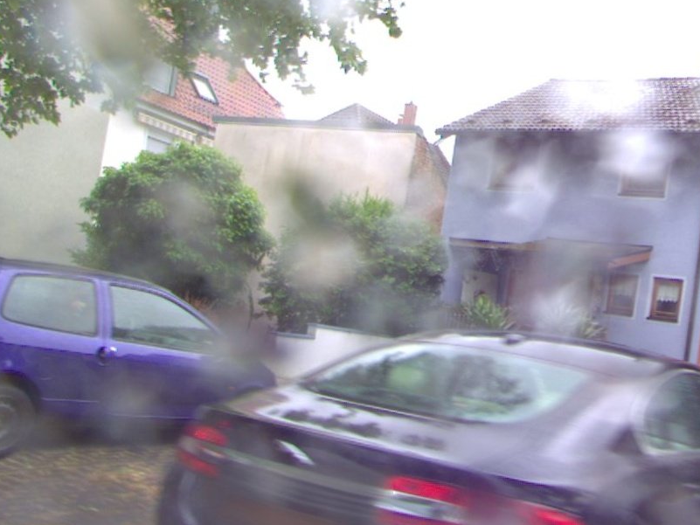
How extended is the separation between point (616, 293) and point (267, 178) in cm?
1160

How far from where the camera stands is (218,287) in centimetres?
2526

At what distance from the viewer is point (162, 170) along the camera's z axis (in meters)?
20.9

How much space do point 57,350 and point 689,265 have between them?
13470mm

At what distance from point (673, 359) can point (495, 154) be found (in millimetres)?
6668

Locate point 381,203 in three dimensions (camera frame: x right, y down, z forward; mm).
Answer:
(826, -1365, 21372)

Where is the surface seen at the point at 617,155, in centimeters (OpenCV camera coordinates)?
(587, -232, 1846)

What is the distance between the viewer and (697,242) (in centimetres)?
1691

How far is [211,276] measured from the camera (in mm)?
21286

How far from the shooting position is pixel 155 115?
3131 centimetres

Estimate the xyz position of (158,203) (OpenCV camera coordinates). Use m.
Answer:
(-4.07, -1.24, 20.44)

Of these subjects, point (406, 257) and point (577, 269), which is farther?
point (406, 257)

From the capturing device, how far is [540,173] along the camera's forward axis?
1970cm

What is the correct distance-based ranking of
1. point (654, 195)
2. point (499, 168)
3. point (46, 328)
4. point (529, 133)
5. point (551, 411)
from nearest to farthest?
point (551, 411) < point (46, 328) < point (654, 195) < point (529, 133) < point (499, 168)

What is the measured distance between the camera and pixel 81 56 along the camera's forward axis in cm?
1670

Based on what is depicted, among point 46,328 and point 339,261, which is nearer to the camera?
point 46,328

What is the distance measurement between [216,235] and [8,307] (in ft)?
44.7

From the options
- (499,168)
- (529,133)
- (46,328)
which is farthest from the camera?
(499,168)

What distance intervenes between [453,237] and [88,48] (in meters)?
8.87

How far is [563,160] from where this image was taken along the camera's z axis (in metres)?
19.4

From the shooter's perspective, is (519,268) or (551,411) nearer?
(551,411)

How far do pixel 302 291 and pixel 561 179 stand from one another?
648 cm

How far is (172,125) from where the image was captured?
3214cm
